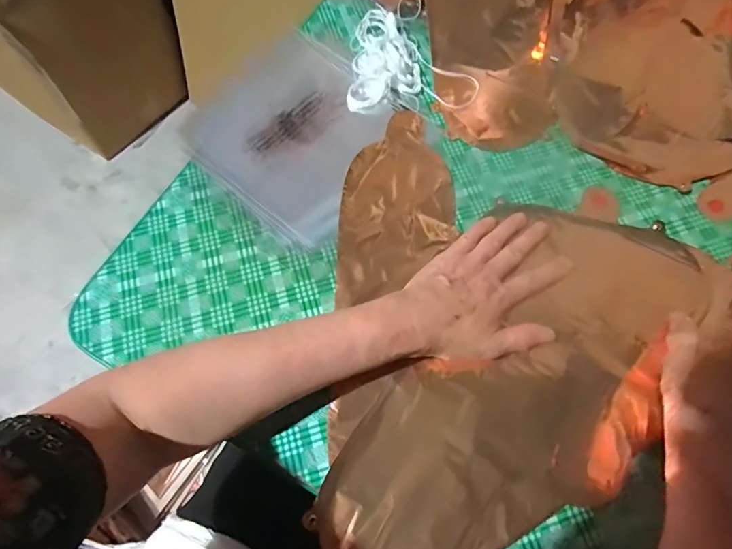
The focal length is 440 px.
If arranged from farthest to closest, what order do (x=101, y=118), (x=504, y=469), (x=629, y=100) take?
(x=101, y=118)
(x=629, y=100)
(x=504, y=469)

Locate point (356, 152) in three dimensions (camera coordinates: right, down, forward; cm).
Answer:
(-1.0, -13.3, 48.0)

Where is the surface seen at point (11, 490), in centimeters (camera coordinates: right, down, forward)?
(-17.1, 10.4, 21.2)

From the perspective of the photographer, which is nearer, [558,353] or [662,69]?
[558,353]

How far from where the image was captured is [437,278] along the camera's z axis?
1.289ft

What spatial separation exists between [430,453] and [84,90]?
51.93 inches

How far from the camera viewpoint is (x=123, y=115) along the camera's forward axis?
1.32m

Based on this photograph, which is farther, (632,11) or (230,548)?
(632,11)

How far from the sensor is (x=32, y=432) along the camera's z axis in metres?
0.24

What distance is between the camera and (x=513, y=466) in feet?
1.17

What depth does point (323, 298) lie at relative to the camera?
0.42 m

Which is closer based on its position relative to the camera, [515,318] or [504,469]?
[504,469]

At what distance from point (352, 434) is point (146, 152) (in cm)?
126.3

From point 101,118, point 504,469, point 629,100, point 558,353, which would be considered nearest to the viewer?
point 504,469

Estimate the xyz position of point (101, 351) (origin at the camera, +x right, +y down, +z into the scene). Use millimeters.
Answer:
(-238, 69, 396)

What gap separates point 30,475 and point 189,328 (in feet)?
0.63

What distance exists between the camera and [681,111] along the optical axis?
480mm

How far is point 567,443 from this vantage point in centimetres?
38.1

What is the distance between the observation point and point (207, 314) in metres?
0.41

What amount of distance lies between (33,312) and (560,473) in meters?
1.40

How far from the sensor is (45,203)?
4.088 feet

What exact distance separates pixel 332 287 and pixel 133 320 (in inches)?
7.35

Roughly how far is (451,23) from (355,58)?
0.13 meters
